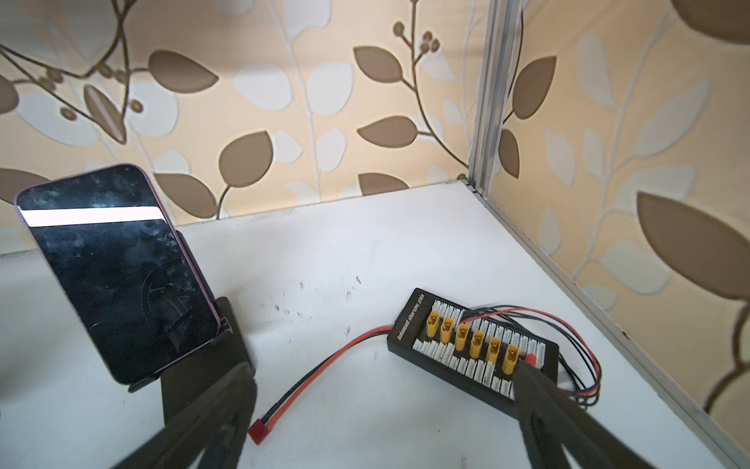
**Question:** The phone located at [95, 217] — how much sideways and how much up or down to line up? Use a full sentence.
**Answer:** To point right at the phone located at [95, 217], I need to shift 209 millimetres to the left and 7 millimetres up.

**Question:** The black charging board located at [407, 337]: left or right of the hand? Use a full sentence.
**Answer:** Relative to my fingers, the black charging board located at [407, 337] is on my right.

**Question:** Along the gripper's pointing direction, how far is the fingertip plane from the phone located at [95, 217]? Use a full sentence.
**Answer:** Along the tool axis, the phone located at [95, 217] sits beyond the tool tip by 114 millimetres.

**Question:** How far forward is the black charging board located at [407, 337], measured from the fingertips along where the gripper points? Use a full sentence.
**Answer:** The black charging board located at [407, 337] lies ahead of the gripper tips, along the gripper axis, by 115 millimetres.

